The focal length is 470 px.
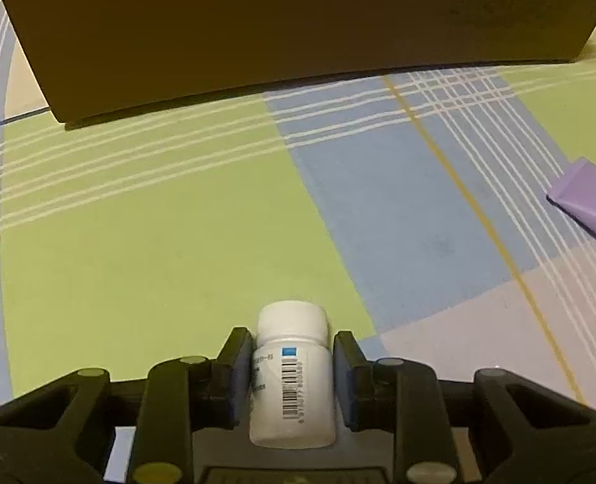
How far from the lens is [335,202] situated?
0.673 feet

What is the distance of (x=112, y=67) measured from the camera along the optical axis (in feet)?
0.640

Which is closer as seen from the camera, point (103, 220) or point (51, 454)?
point (51, 454)

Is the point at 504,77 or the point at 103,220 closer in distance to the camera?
the point at 103,220

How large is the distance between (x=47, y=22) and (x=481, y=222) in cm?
21.1

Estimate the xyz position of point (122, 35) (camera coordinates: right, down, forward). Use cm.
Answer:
(-7.6, -9.0, 18.0)

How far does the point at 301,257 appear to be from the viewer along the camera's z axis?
192mm

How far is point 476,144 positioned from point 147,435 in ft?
0.695

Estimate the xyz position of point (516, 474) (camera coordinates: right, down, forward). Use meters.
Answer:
(0.032, 0.035, 0.058)

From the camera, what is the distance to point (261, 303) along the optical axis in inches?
7.18

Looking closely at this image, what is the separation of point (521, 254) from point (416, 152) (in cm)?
7.0

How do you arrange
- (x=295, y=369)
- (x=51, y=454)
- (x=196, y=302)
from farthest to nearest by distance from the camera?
(x=196, y=302) → (x=295, y=369) → (x=51, y=454)

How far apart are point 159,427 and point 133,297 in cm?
11.7

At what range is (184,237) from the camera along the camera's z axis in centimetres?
19.5

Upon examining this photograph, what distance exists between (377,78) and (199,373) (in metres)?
0.200

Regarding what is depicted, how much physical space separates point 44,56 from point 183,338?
13.8 cm

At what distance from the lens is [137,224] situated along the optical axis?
19.6 cm

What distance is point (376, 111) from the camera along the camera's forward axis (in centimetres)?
23.4

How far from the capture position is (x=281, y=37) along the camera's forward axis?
20.7cm

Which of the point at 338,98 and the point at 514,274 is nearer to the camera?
the point at 514,274

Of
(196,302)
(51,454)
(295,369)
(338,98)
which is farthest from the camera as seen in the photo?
(338,98)

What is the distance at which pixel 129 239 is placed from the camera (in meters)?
0.193

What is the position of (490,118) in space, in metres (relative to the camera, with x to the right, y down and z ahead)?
(0.106, -0.068, 0.237)
